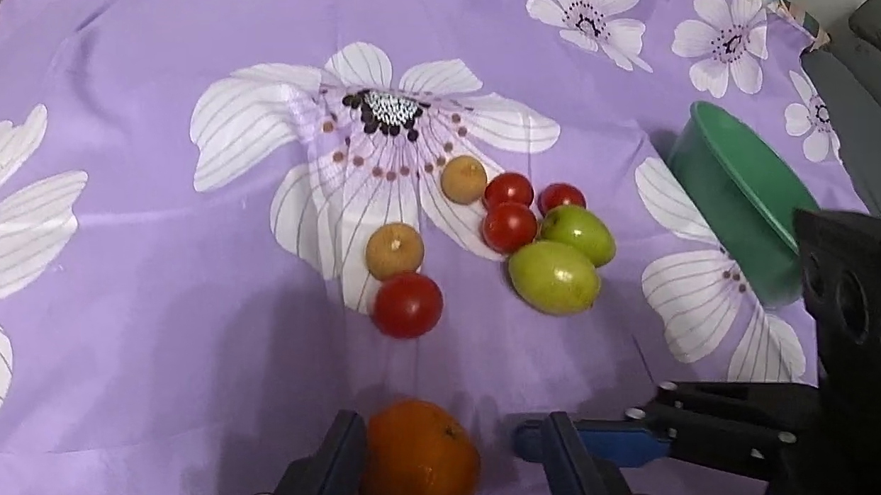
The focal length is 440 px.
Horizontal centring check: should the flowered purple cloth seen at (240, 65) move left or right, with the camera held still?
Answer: right
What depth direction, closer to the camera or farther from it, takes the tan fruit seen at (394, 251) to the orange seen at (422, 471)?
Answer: closer
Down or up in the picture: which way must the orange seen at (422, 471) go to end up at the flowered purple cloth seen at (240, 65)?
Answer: up
